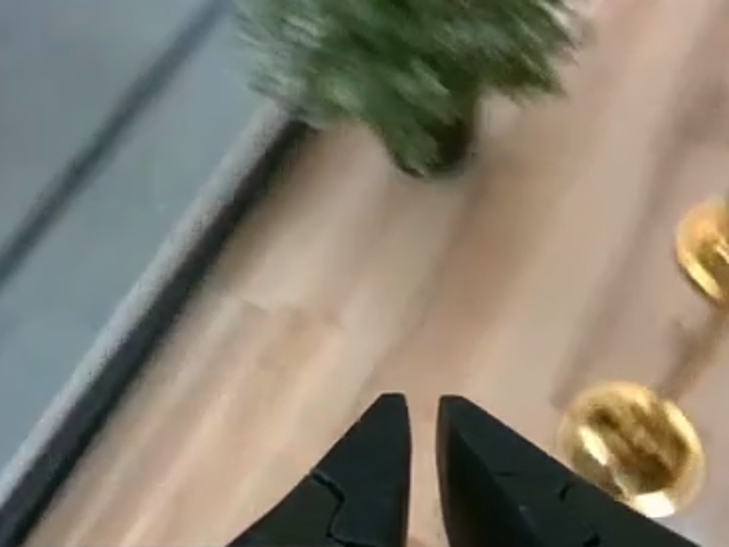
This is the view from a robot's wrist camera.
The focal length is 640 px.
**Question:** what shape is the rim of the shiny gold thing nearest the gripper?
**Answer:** Round

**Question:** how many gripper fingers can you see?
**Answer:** Two

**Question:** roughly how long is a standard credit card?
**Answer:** About 8.6 cm

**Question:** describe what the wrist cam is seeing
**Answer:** A blurry, tilted view of a light wood-look surface with a green bushy plant near the top and shiny gold objects on the right. A grey area with a dark edge runs along the left. Black gripper fingers poke in from the bottom.

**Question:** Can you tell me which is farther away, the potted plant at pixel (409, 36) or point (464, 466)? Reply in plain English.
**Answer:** As for the potted plant at pixel (409, 36) and point (464, 466), the farther away is the potted plant at pixel (409, 36).

